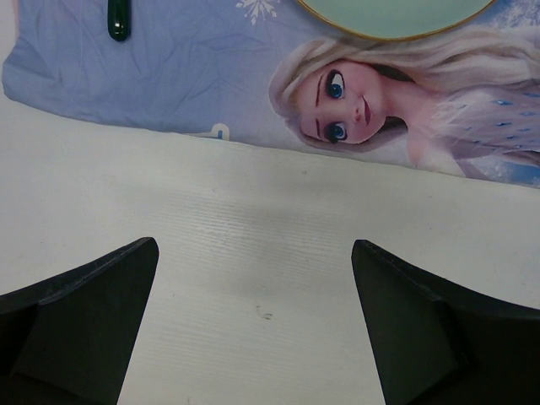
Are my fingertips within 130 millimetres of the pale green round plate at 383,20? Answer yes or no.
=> no
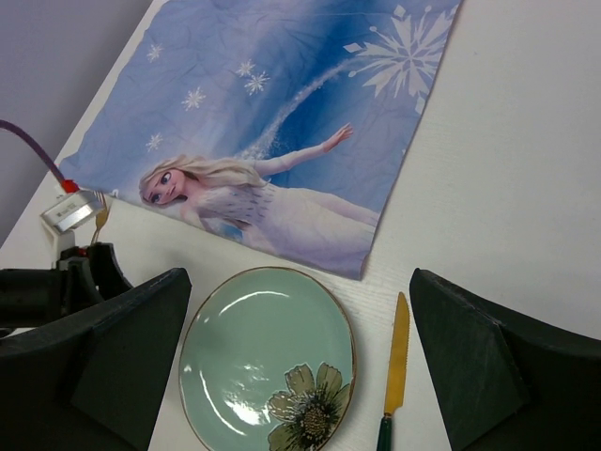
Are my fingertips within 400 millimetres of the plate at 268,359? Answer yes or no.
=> yes
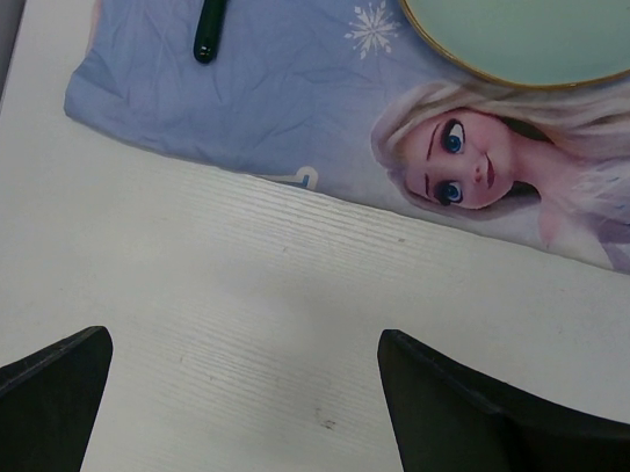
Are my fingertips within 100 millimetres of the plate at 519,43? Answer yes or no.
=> no
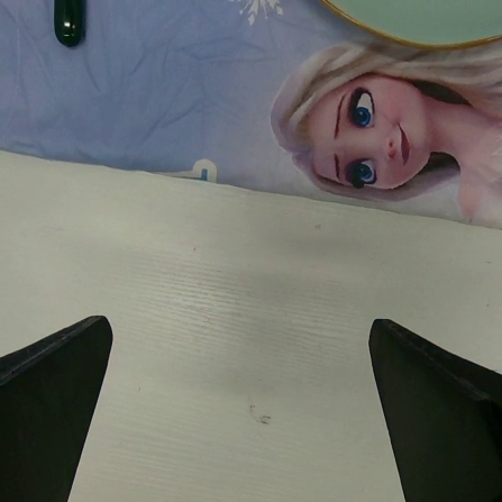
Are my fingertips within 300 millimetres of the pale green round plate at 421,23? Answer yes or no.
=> yes
